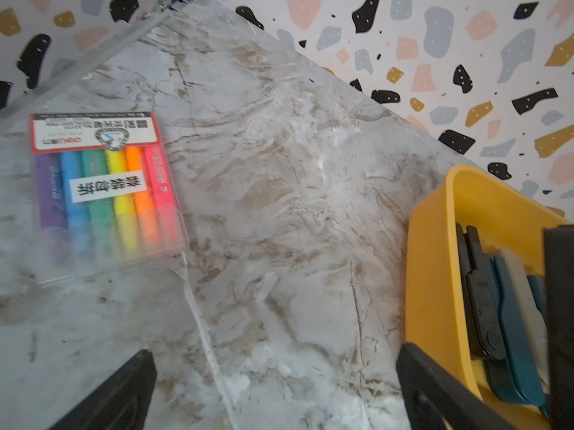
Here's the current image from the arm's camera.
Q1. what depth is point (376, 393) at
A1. 7.9 inches

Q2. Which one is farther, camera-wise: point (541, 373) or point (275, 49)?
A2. point (275, 49)

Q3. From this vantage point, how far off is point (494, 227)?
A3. 12.2 inches

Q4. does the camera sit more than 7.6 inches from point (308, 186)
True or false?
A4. true

